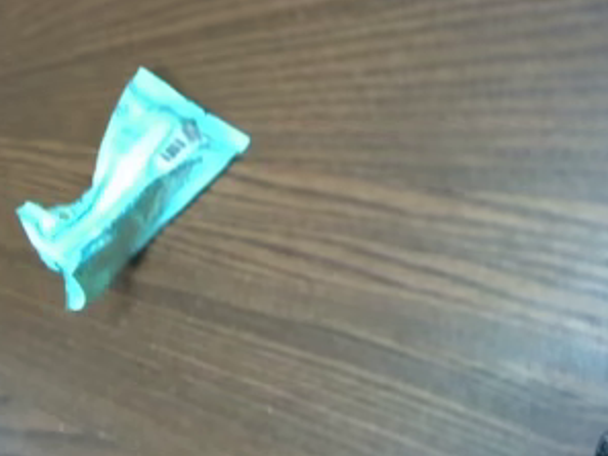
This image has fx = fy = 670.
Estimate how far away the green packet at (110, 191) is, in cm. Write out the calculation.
Physical size ≈ 12.1 cm
Edges: (43, 259), (198, 104)
Size in the image = √((198 - 43)² + (259 - 104)²) = 219 px
Distance from the camera = focal length · physical size / size in the image = 670 · 12.1 / 219 = 37.0 cm
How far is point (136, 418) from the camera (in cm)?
36.3
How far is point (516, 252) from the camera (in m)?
0.272
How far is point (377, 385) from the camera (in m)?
0.294
